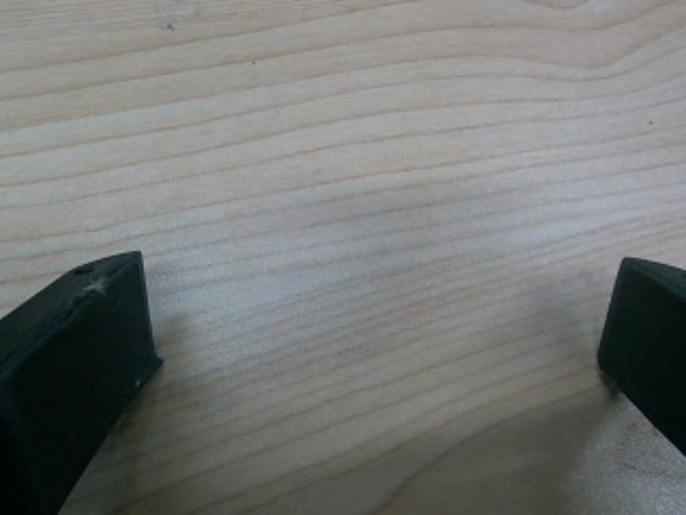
Depth to pixel (288, 490), please.
(A) 5.3 centimetres (B) 9.0 centimetres
-> B
Is pixel (365, 222) further away from the camera than pixel (335, 33)?
(A) No (B) Yes
-> A
Tell me the distance from the viewpoint to pixel (369, 177).
(A) 11.7 centimetres (B) 7.1 centimetres (C) 19.4 centimetres
-> A
does the camera sit more than 20 centimetres from pixel (13, 198)
(A) Yes (B) No
-> B
